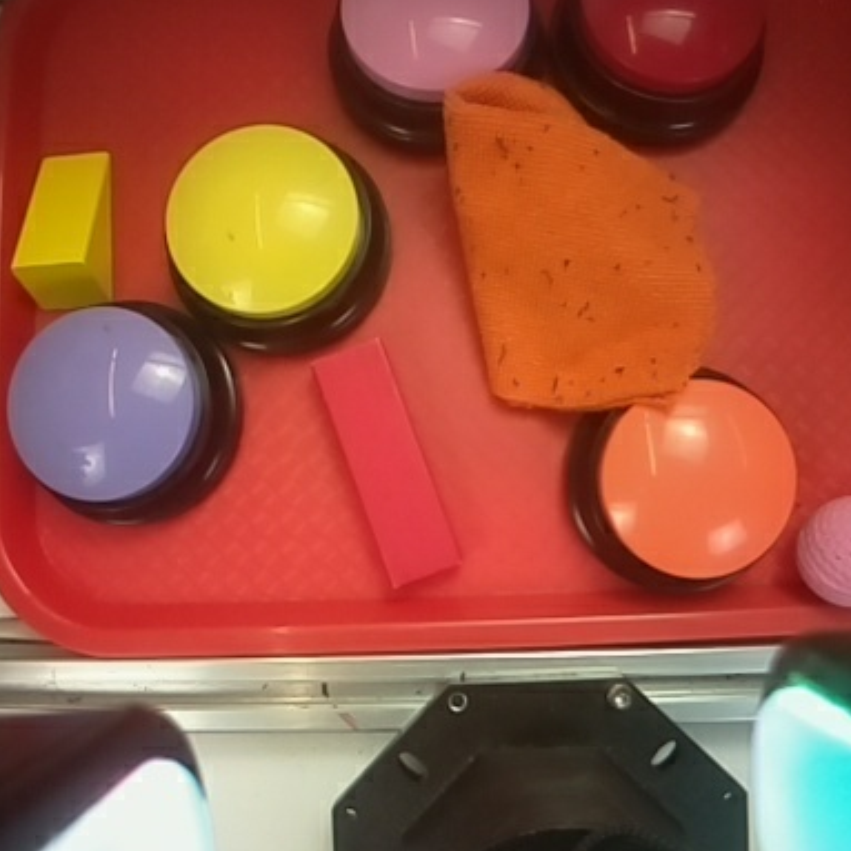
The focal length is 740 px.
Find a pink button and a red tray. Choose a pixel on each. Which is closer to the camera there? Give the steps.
Pink button: at (434, 14), depth: about 26.6 cm
Red tray: at (849, 203), depth: about 30.3 cm
Compare the depths: 26.6 < 30.3
Answer: pink button
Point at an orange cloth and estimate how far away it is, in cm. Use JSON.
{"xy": [587, 263], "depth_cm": 26.7}
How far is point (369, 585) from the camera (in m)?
0.28
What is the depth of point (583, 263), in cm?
26.7
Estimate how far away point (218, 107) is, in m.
0.30
